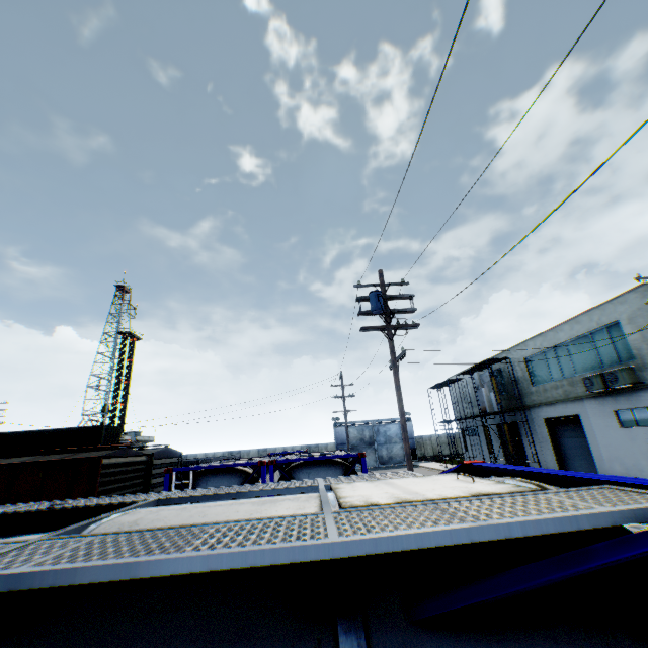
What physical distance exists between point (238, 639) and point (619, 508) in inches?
69.4

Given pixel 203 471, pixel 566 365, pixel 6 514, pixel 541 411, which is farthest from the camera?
pixel 541 411

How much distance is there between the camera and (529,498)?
185 cm

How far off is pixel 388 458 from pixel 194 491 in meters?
47.1

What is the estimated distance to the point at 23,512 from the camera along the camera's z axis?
2.98m

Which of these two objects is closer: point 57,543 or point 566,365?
point 57,543

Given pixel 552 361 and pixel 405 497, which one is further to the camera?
pixel 552 361

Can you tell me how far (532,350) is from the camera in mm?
25625

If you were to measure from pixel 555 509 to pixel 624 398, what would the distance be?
23.6 meters

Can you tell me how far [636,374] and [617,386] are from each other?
109 cm

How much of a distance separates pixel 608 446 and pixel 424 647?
1010 inches

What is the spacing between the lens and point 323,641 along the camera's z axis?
1.36 meters

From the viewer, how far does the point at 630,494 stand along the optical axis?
5.76ft

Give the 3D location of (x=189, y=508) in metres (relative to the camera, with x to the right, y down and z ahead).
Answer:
(-1.01, 1.39, 2.44)

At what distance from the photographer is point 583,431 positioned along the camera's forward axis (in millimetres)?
21781

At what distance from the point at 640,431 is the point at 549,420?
23.6 ft

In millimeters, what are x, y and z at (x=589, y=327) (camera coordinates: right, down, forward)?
(16675, 222, 20328)

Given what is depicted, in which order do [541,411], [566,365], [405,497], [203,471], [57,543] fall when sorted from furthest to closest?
[541,411] → [566,365] → [203,471] → [405,497] → [57,543]

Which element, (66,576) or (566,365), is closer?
(66,576)

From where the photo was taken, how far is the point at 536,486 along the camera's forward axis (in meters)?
2.33

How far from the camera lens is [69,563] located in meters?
1.29

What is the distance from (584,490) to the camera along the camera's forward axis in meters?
1.95

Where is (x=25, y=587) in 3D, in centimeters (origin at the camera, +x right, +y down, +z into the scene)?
(-113, 100, 123)
